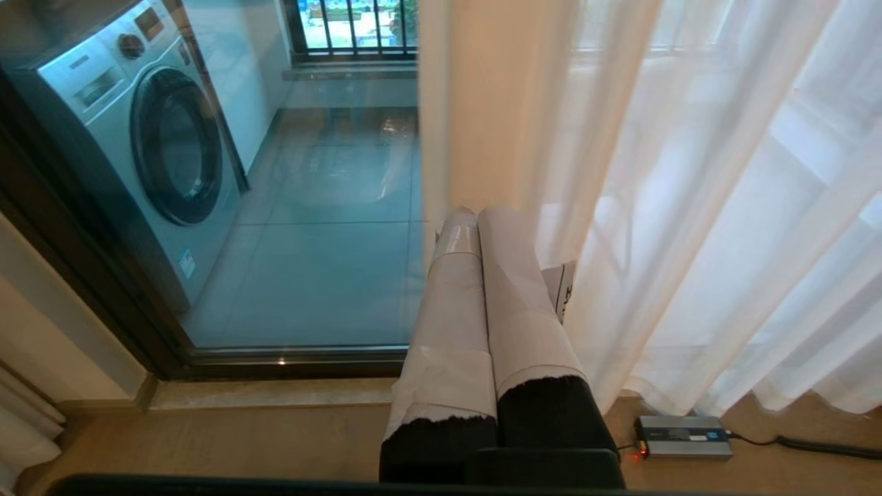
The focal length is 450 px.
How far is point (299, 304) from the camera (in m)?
1.148
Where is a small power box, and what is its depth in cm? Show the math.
Location: (672, 436)
Opposite edges: (636, 436), (727, 438)
Apparent span = sqrt((727 - 636)^2 + (438 - 436)^2) = 91 px
True span ≈ 24.7 cm
Distance = focal length * true span / apparent span = 450 * 24.7 / 91 = 122.1 cm
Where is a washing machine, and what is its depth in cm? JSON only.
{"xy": [114, 94], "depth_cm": 74.3}
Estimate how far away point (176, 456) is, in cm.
116.8
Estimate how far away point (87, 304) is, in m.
1.024
